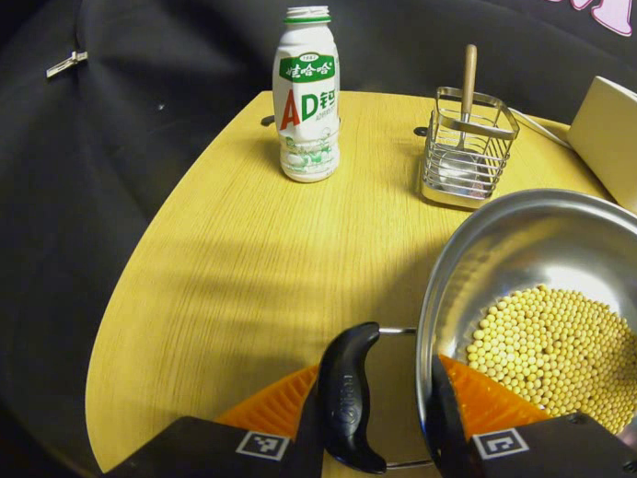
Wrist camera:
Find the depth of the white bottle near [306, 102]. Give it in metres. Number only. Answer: 0.229
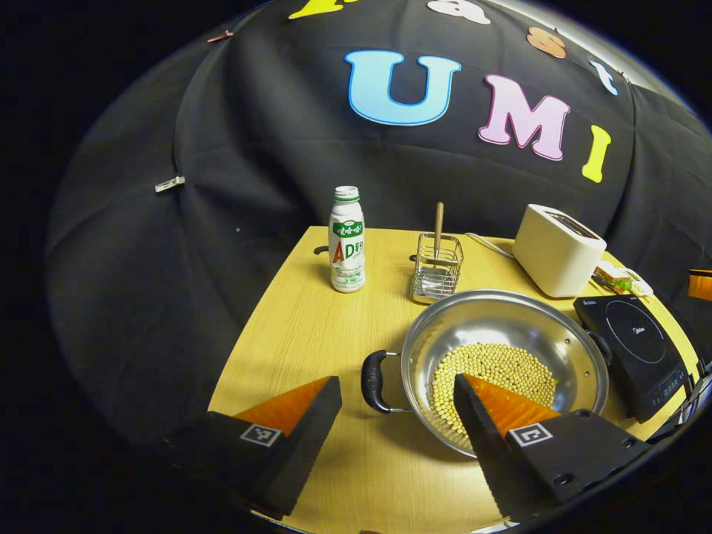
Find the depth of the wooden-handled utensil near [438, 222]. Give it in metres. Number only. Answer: 0.416
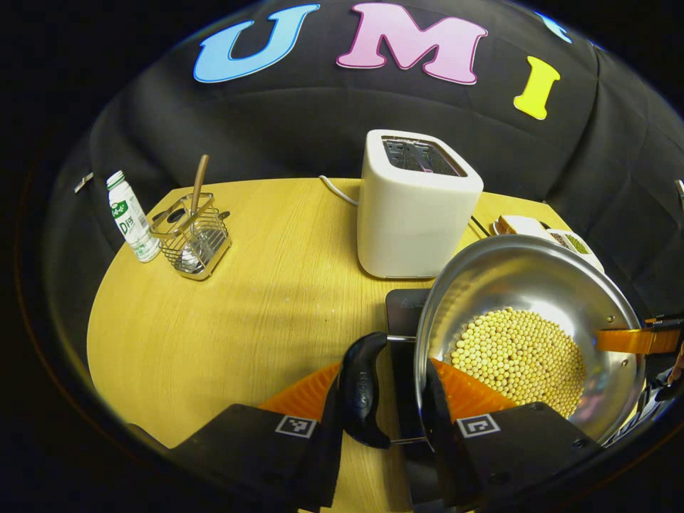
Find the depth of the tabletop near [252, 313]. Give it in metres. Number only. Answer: 0.271
